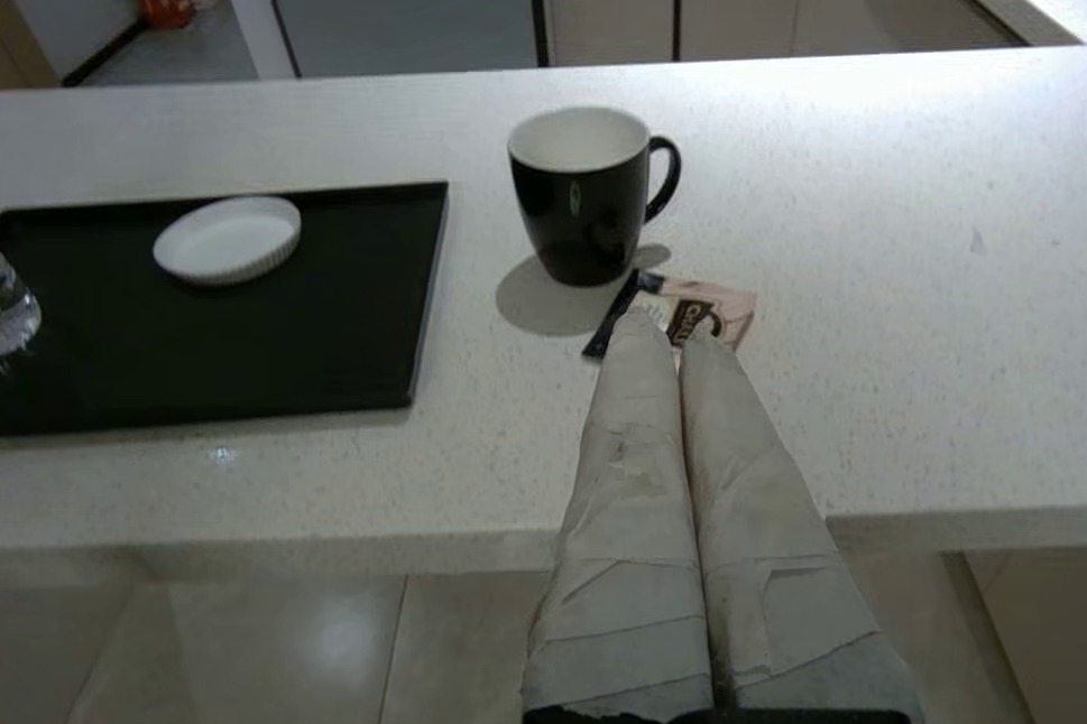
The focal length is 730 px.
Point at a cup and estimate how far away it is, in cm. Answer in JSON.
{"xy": [582, 147], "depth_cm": 46.4}
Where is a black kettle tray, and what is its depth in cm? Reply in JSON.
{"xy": [158, 351], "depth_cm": 43.6}
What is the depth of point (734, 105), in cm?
63.8
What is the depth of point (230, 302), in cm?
46.6
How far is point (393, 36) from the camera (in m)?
1.829
